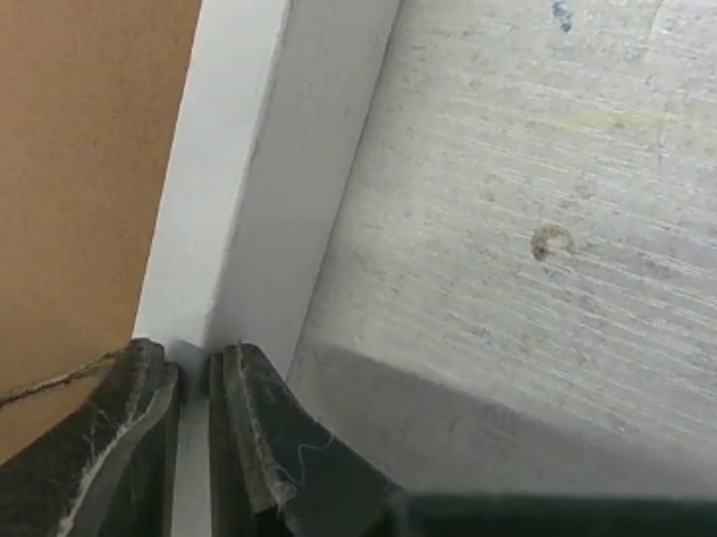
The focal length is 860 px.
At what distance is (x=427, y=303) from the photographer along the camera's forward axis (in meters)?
0.142

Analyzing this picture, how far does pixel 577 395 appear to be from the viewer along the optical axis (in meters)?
0.129

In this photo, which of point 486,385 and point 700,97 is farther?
point 486,385

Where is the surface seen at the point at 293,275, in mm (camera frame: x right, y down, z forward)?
(-12, 1, 148)

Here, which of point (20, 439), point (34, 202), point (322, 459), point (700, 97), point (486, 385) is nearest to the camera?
point (322, 459)

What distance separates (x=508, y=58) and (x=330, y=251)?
4.6cm

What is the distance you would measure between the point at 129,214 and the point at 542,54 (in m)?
0.082

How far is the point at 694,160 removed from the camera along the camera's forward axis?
0.114m

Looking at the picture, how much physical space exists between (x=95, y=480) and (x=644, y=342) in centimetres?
7.6

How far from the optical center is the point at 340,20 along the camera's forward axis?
127 mm

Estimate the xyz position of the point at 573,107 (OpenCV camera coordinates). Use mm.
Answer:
(28, -22, 122)

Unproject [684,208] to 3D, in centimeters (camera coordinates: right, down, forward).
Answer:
(4.0, -0.8, 11.6)

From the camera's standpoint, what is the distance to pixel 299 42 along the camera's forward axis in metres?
0.124

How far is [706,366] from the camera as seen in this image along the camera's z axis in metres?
0.117

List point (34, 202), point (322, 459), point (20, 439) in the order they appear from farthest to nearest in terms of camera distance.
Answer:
1. point (20, 439)
2. point (34, 202)
3. point (322, 459)

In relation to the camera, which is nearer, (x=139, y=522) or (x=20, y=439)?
(x=139, y=522)

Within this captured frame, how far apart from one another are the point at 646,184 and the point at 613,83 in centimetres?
1.4

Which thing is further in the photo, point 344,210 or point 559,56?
point 344,210

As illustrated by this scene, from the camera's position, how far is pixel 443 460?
14.5 centimetres

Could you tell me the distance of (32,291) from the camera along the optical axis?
0.632 ft

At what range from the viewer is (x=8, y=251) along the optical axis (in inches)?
7.76

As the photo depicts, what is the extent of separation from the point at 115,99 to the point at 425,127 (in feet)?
0.205

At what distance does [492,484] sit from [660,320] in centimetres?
3.8
